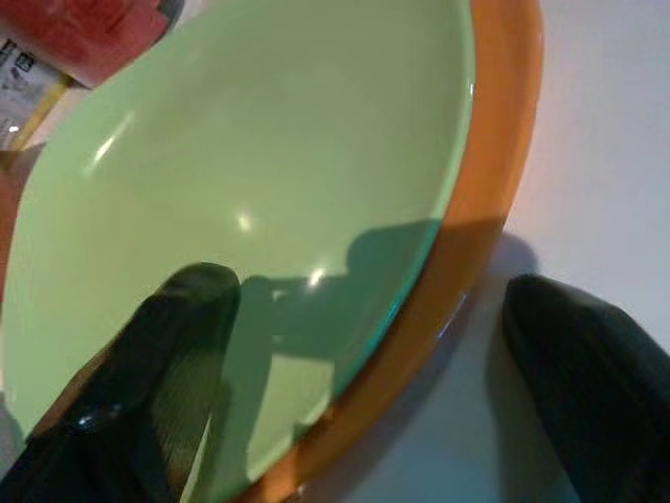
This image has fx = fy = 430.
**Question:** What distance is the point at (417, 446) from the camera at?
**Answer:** About 0.097 m

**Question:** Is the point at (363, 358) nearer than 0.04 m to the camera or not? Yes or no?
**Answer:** No

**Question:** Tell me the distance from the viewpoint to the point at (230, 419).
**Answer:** About 0.097 m

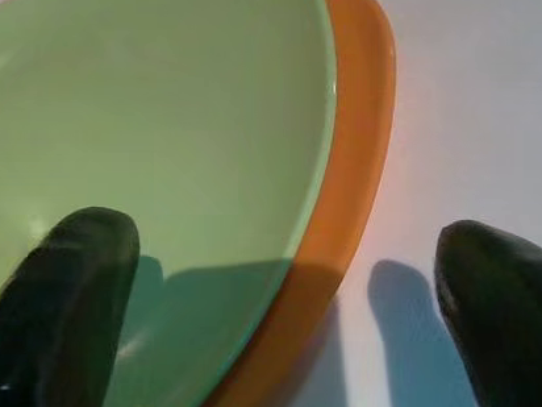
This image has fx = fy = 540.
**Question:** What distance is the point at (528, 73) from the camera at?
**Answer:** About 0.165 m

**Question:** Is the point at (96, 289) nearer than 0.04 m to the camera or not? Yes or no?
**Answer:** No

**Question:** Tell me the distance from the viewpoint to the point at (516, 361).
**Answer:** About 0.076 m

